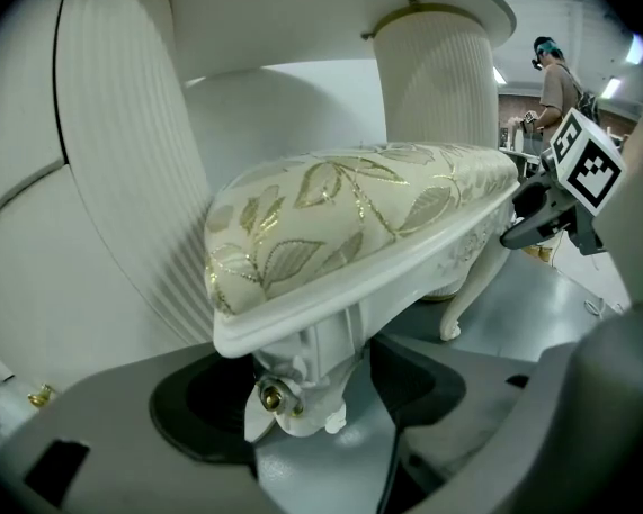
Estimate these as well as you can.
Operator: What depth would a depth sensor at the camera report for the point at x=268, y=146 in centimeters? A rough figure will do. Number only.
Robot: 42
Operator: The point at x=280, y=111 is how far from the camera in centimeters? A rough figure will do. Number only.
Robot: 38
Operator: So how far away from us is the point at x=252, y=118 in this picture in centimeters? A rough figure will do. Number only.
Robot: 36
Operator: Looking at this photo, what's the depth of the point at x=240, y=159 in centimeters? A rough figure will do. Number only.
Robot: 40
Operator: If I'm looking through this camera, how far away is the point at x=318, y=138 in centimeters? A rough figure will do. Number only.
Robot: 47
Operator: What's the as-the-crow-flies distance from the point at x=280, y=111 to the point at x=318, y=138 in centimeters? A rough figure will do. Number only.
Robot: 14
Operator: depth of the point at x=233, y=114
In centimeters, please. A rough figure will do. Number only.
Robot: 33
